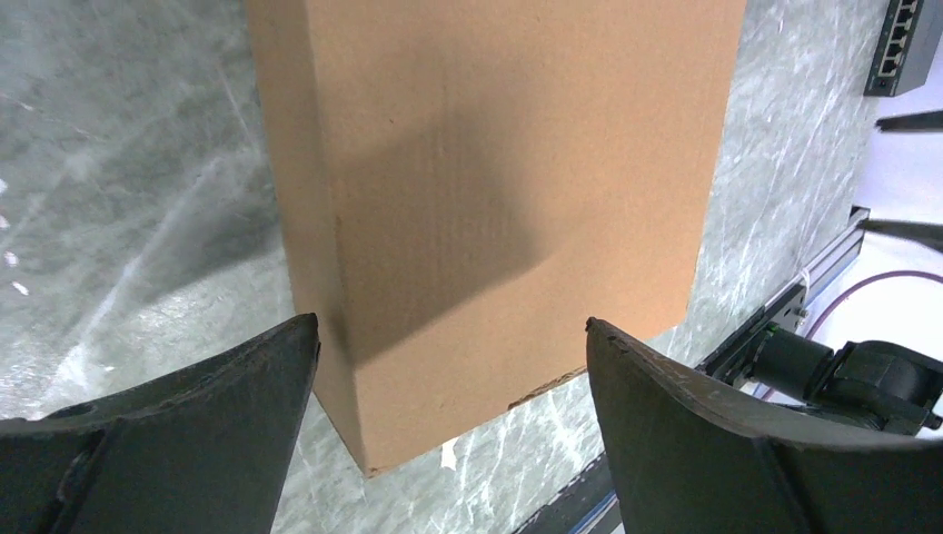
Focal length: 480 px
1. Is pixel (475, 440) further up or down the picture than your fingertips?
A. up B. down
B. down
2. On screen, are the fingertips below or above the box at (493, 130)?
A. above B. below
B. below
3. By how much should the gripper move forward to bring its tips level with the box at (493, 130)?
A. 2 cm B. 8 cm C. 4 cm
C. 4 cm
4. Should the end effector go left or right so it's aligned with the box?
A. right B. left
A. right
